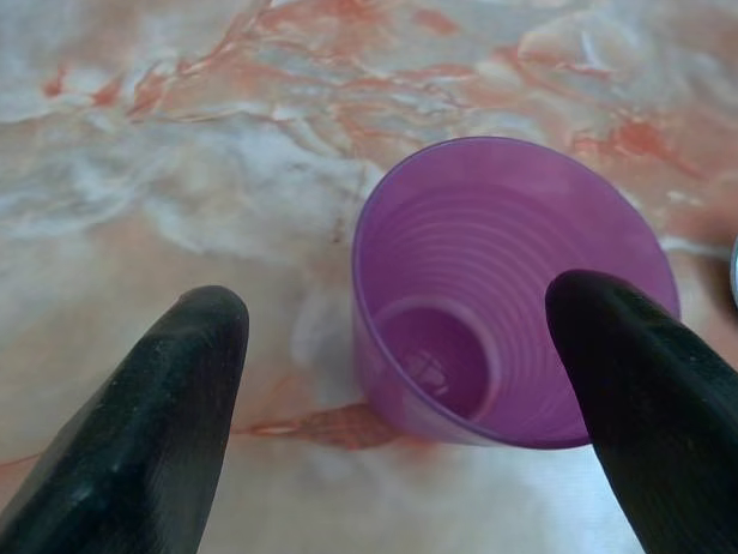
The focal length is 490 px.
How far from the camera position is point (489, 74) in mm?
258

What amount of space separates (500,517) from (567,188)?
0.362 feet

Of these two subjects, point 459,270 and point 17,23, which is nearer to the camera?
point 459,270

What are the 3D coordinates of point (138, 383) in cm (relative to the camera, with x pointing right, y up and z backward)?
(-3.1, -1.4, -6.5)

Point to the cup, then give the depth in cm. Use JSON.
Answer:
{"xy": [496, 293], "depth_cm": 16.8}

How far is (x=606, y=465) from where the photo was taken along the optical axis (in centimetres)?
8.1

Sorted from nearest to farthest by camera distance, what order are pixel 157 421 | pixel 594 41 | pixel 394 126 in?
pixel 157 421
pixel 394 126
pixel 594 41

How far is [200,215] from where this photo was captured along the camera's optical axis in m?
0.200

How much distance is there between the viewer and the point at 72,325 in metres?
0.174

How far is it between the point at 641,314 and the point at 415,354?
0.362 feet

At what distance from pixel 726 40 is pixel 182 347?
374 millimetres

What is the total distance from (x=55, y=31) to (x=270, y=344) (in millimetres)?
197

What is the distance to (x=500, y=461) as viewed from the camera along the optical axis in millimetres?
169

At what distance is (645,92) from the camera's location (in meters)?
0.268

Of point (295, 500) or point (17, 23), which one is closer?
point (295, 500)

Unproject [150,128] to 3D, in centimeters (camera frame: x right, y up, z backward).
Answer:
(-9.9, 6.7, -21.7)

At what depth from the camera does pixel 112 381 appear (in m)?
0.066

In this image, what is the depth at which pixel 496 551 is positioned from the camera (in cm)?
15.6
